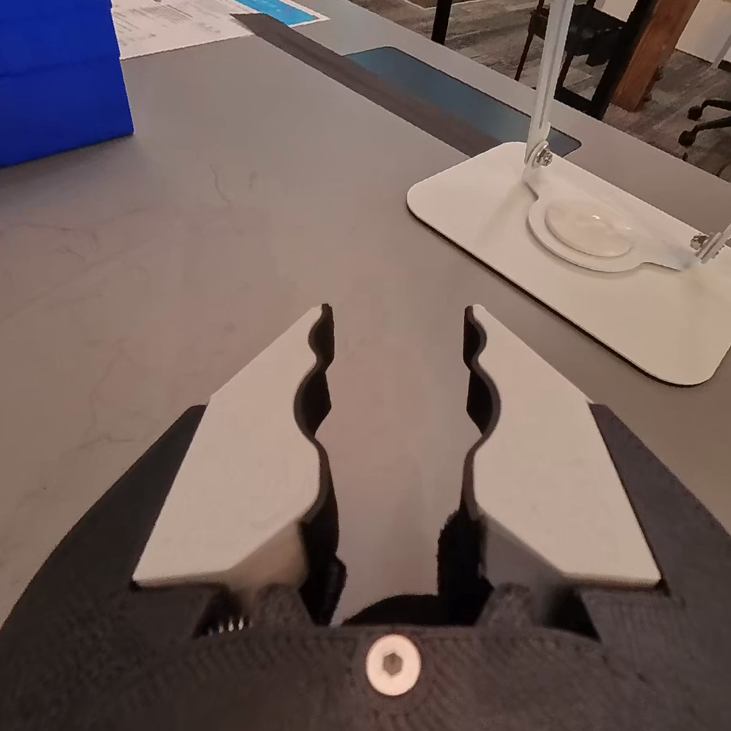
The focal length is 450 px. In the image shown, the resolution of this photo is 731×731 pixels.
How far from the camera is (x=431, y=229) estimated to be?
0.996ft

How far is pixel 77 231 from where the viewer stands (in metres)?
0.270

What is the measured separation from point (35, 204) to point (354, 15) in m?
0.472

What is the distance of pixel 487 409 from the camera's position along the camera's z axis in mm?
100

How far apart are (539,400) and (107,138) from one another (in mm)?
360

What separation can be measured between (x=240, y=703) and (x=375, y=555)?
5.24 inches

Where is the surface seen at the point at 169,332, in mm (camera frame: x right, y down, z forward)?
(-95, -17, 232)

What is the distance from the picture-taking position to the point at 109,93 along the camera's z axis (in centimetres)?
30.7

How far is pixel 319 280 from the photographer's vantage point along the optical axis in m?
0.264

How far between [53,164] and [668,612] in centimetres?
38.3

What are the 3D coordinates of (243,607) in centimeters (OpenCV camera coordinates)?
(-1.7, 3.5, 6.8)

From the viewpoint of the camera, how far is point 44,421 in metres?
0.199

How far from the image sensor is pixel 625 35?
4.731ft

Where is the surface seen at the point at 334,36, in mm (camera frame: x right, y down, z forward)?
(-32, -371, 502)

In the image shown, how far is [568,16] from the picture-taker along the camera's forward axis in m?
0.249

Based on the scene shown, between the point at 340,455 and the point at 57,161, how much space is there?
0.280m

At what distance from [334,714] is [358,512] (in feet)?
0.458

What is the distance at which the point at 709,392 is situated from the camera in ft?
0.773
